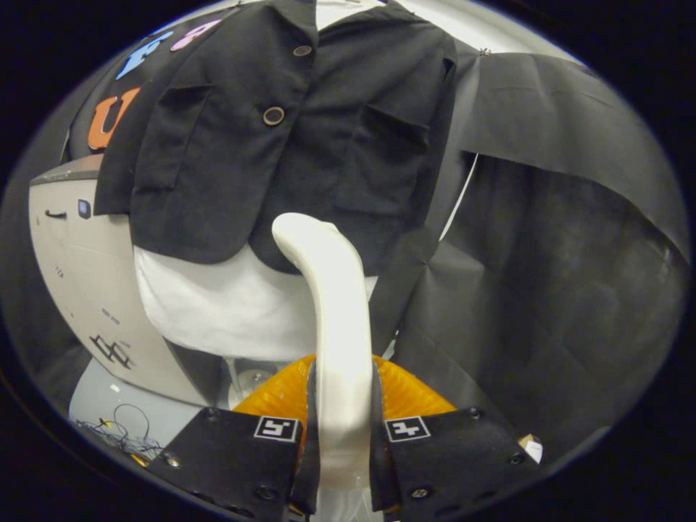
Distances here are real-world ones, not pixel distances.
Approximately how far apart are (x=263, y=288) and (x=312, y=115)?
239 millimetres

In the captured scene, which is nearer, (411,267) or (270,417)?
(270,417)

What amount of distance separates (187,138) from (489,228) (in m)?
0.828

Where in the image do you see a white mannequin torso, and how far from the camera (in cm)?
(218,304), 26.3 cm

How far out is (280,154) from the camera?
8.56 inches

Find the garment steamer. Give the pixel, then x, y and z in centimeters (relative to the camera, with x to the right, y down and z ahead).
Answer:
(330, 318), at (-0.9, 3.4, 11.5)

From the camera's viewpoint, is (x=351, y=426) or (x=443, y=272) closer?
(x=351, y=426)

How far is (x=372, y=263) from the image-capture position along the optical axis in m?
0.307

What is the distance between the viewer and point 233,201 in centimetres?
22.0

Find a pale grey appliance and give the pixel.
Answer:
(88, 291)

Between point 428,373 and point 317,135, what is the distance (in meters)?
1.012

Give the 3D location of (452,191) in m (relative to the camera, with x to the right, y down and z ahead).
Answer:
(0.392, -0.304, 0.783)

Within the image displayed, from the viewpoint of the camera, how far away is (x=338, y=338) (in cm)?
10.8

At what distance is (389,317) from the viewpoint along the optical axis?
1003mm

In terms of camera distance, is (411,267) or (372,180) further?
(411,267)

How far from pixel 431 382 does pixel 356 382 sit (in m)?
0.966

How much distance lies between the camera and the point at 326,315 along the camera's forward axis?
0.385ft

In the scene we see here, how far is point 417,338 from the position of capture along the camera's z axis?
2.998ft

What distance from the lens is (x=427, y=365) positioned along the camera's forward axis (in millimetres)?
856

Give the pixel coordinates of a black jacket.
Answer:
[283, 138]

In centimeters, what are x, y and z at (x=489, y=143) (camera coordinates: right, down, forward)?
(44.5, -42.5, 53.9)
